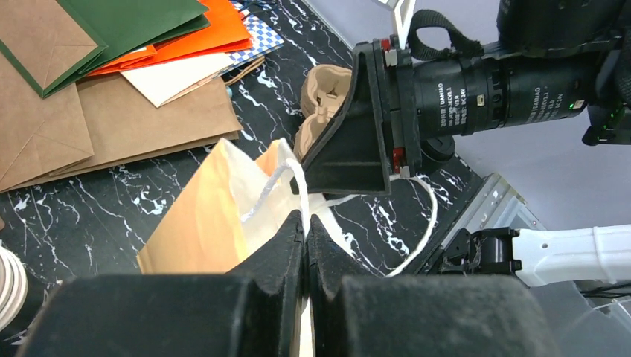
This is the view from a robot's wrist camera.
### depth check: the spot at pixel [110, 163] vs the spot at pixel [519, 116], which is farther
the spot at pixel [110, 163]

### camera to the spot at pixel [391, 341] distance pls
3.0 centimetres

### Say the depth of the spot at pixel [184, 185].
46.6 centimetres

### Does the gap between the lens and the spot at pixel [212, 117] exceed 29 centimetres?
yes

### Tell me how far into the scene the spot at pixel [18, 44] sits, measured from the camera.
42.7 centimetres

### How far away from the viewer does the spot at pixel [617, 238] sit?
35.5 centimetres

